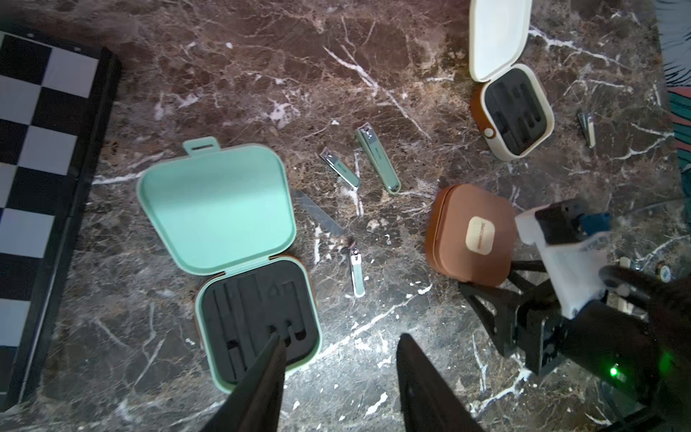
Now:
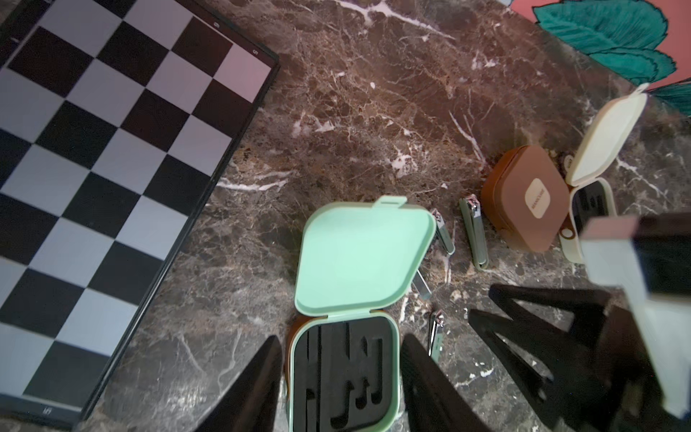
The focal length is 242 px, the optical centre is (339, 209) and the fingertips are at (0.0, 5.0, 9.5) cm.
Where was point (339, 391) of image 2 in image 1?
[261, 336]
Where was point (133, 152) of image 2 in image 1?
out of view
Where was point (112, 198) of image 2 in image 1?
out of view
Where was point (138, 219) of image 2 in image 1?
[9, 229]
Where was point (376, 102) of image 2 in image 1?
[237, 60]
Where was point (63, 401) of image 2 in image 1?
out of view
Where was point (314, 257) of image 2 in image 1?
[173, 220]
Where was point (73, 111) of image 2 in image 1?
out of view
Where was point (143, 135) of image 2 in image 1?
out of view
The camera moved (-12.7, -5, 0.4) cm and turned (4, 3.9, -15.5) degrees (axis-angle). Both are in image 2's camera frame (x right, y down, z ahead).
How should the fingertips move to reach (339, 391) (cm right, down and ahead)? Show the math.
Match in image 1: (261, 336)
Lens distortion: small
Corrected for the turn = (261, 336) rotated by (-4, -3.9, 15.5) degrees = (203, 332)
Disparity in x = 203 - 339 = -136 px
Pixels from centre = 203 - 339 = -136 px
Depth = (focal length * move right - pixels from centre * move ahead) / disparity = (242 * (-12.7) - (-136) * 0.4) / (-136) = (-3073.4 - (-54.4)) / (-136) = -3019 / (-136) = 22.2 cm
Right of the camera ≈ 0.0 cm
Down from the camera ≈ 15.7 cm
Offset = (right, down, depth) - fingertips = (0.0, 15.7, 22.2) - (0.0, 5.0, 9.5) = (0.0, 10.7, 12.7) cm
Between the fingers? no
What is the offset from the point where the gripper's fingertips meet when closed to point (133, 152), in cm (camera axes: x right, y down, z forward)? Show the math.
Match in image 1: out of view, so can't triangulate
Depth ≈ 16.7 cm
Right of the camera ≈ -14.2 cm
Down from the camera ≈ -3.7 cm
Offset = (right, down, depth) - fingertips = (-14.2, -3.7, 16.7) - (0.0, 5.0, 9.5) = (-14.2, -8.7, 7.2) cm
Between the fingers? no
